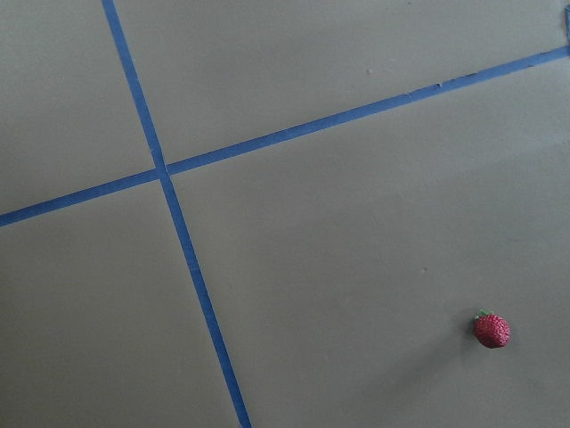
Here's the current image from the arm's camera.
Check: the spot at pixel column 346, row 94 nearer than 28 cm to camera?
no

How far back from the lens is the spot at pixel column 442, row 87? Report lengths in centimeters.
The depth is 38.2 cm.

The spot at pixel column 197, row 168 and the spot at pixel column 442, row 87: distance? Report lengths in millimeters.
About 237 mm apart.

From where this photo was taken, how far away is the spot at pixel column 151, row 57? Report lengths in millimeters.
368 mm, roughly.

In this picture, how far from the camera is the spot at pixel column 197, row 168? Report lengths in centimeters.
Around 37.5 cm.

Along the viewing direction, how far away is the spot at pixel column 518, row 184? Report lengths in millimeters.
390 mm or so.

